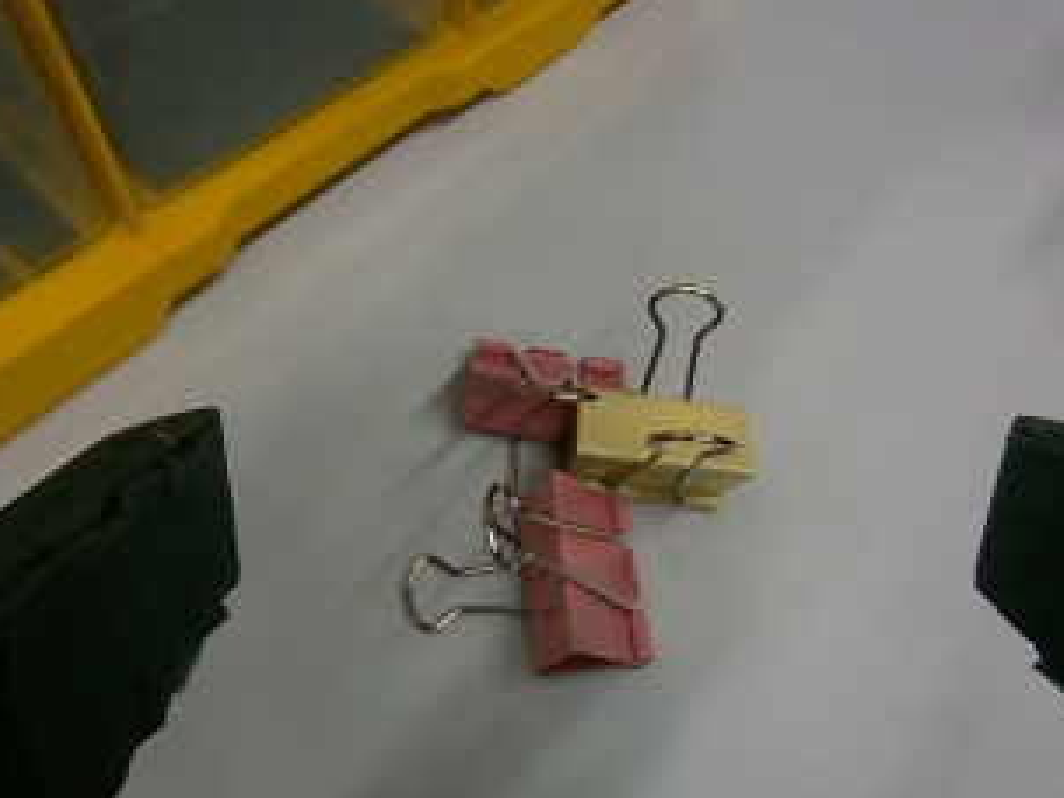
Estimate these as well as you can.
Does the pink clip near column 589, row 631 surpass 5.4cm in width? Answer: no
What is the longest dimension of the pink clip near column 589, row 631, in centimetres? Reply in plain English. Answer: The maximum extent of the pink clip near column 589, row 631 is roughly 4.1cm.
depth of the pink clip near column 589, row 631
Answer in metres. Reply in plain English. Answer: The pink clip near column 589, row 631 has a depth from the camera of 0.166m.
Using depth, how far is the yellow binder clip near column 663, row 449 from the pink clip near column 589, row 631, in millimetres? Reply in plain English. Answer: The vector from the yellow binder clip near column 663, row 449 to the pink clip near column 589, row 631 has a length of 44mm.
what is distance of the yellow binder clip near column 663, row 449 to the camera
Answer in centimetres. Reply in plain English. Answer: From the lens, the yellow binder clip near column 663, row 449 is about 17.4cm away.
